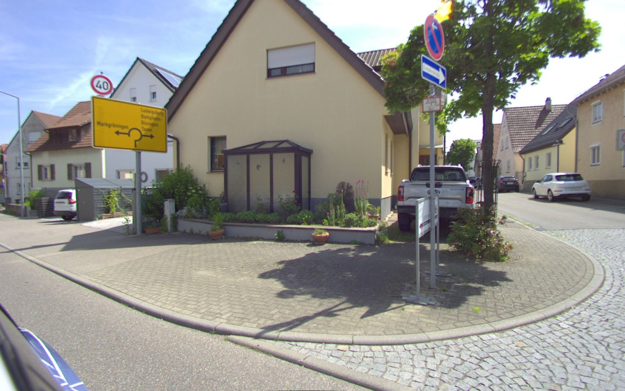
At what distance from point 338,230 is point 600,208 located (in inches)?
513

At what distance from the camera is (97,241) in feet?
32.9

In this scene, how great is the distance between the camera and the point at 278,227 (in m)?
8.32

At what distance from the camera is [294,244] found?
787 cm

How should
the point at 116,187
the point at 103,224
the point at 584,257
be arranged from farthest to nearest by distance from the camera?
the point at 116,187 > the point at 103,224 > the point at 584,257

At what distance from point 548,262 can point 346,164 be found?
5.77 meters

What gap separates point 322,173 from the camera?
10.4 meters

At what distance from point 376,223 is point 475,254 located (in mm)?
2381

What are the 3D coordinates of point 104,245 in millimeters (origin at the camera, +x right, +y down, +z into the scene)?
(-5834, 1425, 9325)

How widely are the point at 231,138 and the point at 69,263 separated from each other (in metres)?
6.06

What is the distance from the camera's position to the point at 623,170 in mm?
17874

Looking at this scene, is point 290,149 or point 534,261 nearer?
point 534,261

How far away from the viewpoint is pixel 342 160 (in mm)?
10215

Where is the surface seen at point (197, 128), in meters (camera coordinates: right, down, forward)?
(-4.06, -2.34, 11.97)

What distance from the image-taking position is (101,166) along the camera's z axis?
25.9 m

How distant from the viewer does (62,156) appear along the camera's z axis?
27635 mm

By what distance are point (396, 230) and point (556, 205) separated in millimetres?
11912

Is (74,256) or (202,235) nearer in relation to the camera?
(74,256)

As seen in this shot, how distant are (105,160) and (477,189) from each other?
2455 cm

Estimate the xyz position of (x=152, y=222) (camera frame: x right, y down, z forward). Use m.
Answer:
(-5.45, 0.97, 11.40)

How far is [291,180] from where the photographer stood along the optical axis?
10824 millimetres

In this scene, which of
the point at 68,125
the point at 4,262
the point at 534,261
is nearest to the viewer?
the point at 534,261

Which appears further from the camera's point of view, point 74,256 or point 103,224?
point 103,224
